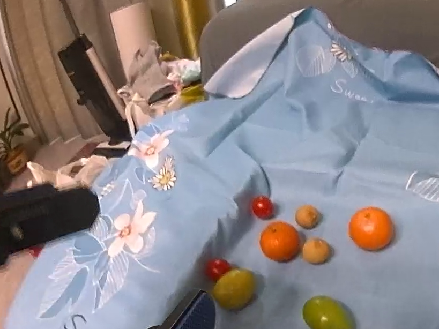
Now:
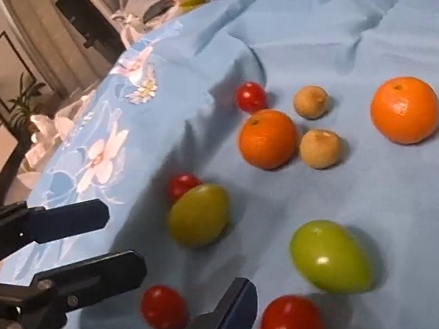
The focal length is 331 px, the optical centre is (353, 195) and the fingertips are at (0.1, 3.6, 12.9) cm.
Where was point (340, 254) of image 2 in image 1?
[333, 316]
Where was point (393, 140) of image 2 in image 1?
[363, 248]
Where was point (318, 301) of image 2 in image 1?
out of view
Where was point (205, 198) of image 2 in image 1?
[238, 278]
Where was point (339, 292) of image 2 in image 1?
out of view
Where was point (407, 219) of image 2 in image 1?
[371, 297]
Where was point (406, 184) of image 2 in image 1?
[370, 275]
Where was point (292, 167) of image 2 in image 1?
[296, 261]
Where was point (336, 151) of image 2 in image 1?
[327, 253]
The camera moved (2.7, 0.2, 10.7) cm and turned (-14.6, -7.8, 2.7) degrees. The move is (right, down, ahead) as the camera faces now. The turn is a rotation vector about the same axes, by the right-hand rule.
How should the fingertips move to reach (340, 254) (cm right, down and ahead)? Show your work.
In image 1: (333, 316)
Lens distortion: small
Corrected for the turn = (333, 316) rotated by (14.6, 7.8, -2.7) degrees = (382, 227)
Shift in x = 382 − 340 = 42 px
Pixels from centre = 382 − 353 = 29 px
Depth = (focal length × move right − pixels from centre × move ahead) / shift = (331 × 2.7 − 29 × 10.7) / 42 = (893.7 − 310.3) / 42 = 583.4 / 42 = 13.9 cm
Right of the camera = (x − centre x) × depth / focal length = (340 − 353) × 13.9 / 331 = -0.5 cm
Down from the camera = (y − centre y) × depth / focal length = (254 − 195) × 13.9 / 331 = 2.5 cm
Offset = (right, down, depth) − fingertips = (-0.5, 2.5, 13.9) − (0.1, 3.6, 12.9) = (-0.6, -1.1, 1.0) cm
Between the fingers? maybe
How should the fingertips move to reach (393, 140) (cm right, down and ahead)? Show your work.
In image 1: (363, 248)
Lens distortion: small
Corrected for the turn = (363, 248) rotated by (14.6, 7.8, -2.7) degrees = (409, 162)
Shift in y = 162 − 140 = 22 px
Pixels from centre = 162 − 195 = -33 px
Depth = (focal length × move down − pixels from centre × move ahead) / shift = (331 × 0.2 − (-33) × 10.7) / 22 = (66.2 − (-353.1)) / 22 = 419.3 / 22 = 19.1 cm
Right of the camera = (x − centre x) × depth / focal length = (393 − 353) × 19.1 / 331 = 2.3 cm
Down from the camera = (y − centre y) × depth / focal length = (140 − 195) × 19.1 / 331 = -3.2 cm
Offset = (right, down, depth) − fingertips = (2.3, -3.2, 19.1) − (0.1, 3.6, 12.9) = (2.2, -6.8, 6.2) cm
Between the fingers? no
